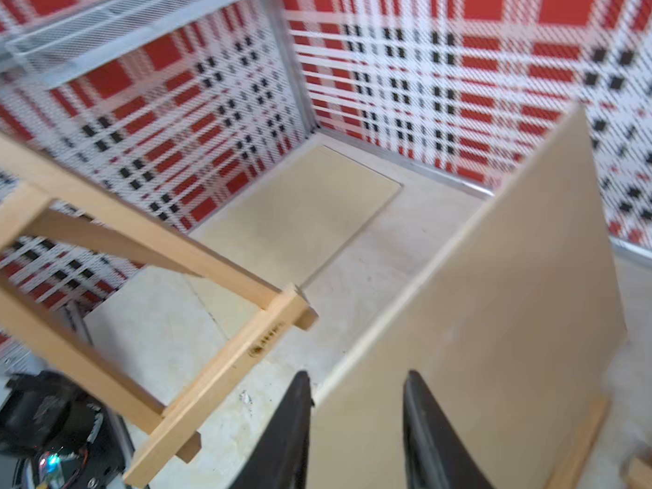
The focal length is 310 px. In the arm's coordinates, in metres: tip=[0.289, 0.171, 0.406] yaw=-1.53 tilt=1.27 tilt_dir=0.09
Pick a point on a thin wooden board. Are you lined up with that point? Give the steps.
Thin wooden board: at (504, 302)
Spot straight below the gripper: (392, 482)
Offset right in the image: about 0.101 m
Offset up in the image: about 0.105 m
Image right, in the arm's axes = (cos(yaw), sin(yaw)) = (cos(-1.53), sin(-1.53)) = (0.041, -0.999)
Image up, in the arm's axes = (-sin(yaw), cos(yaw)) = (0.999, 0.041)
Move = offset right * image right + offset up * image up = 0.101 * (0.041, -0.999) + 0.105 * (0.999, 0.041) = (0.109, -0.097) m
New position = tip + move = (0.289, 0.171) + (0.109, -0.097) = (0.398, 0.074) m
Length of the move = sqrt(0.109^2 + (-0.097)^2) = 0.146 m
Lined up (within 0.02 m)? 0.146 >= 0.02, so no
